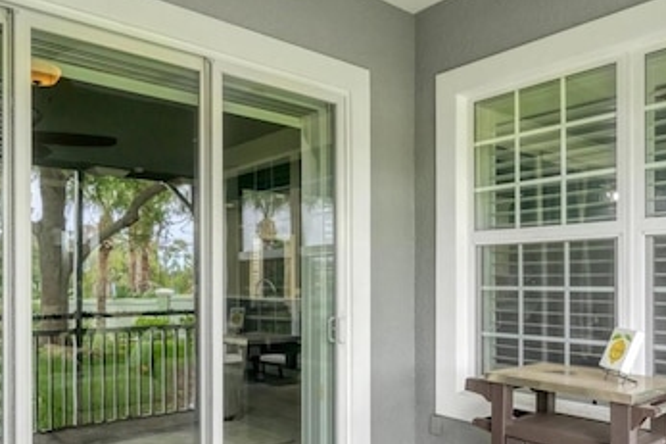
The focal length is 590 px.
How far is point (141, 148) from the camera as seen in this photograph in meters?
2.98

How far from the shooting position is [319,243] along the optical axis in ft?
11.6

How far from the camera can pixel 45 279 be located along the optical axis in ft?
8.22

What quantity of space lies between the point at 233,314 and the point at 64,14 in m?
1.59

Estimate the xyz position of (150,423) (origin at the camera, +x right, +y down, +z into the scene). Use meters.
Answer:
(-0.97, 1.08, 3.01)

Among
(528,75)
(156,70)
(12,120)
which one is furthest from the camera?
(528,75)

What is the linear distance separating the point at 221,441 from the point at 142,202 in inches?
50.2

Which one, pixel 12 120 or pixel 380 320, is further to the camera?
pixel 380 320

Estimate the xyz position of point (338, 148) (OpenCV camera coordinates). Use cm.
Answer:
(3, -42, 365)

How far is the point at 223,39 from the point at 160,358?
5.40 ft

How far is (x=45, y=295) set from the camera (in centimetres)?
250

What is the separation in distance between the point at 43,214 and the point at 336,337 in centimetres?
176

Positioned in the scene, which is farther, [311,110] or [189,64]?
[311,110]

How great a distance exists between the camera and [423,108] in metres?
4.00

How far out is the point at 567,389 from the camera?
2452 millimetres

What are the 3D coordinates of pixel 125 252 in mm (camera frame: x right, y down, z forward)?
(-1002, 154, 2812)

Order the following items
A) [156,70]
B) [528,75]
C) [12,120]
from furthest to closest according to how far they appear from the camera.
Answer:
[528,75] > [156,70] > [12,120]

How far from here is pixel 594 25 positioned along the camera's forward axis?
125 inches

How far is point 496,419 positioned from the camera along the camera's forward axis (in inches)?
107

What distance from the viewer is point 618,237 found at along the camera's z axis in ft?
9.98

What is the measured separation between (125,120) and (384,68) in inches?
68.2

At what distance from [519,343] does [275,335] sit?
1426 mm
